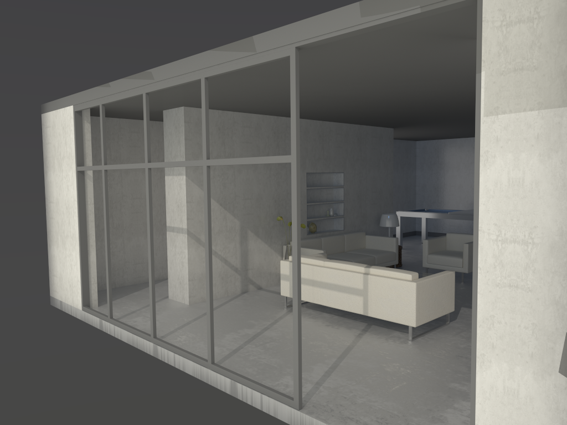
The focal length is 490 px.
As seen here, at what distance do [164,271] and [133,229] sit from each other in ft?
2.89

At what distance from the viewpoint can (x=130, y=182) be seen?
7382 mm

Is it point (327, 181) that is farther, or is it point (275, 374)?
point (327, 181)

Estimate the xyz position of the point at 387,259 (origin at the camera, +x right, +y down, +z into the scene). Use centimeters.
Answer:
(167, 76, 786)

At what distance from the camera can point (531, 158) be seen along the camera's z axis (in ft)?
7.27

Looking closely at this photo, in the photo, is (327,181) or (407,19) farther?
(327,181)

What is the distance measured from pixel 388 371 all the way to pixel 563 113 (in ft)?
8.70

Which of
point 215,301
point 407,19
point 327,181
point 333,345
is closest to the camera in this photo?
point 407,19

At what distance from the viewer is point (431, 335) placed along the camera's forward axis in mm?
4961

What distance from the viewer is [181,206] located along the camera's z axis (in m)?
6.25

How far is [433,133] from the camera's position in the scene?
10614mm

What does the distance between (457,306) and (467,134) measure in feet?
20.0

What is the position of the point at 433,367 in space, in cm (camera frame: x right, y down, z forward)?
(127, 131, 415)

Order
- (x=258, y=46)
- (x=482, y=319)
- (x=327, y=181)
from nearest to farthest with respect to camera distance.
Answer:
(x=482, y=319), (x=258, y=46), (x=327, y=181)

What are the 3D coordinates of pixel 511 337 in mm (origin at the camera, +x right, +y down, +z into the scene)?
(1082, 592, 2326)

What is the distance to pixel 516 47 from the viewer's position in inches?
87.8

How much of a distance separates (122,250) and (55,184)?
143 centimetres

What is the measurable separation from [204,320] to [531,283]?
3996 mm

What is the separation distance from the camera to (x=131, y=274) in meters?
7.46

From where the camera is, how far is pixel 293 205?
10.9 ft

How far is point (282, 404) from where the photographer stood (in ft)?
11.5

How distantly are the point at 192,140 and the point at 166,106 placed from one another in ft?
1.68

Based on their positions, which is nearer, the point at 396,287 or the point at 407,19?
the point at 407,19
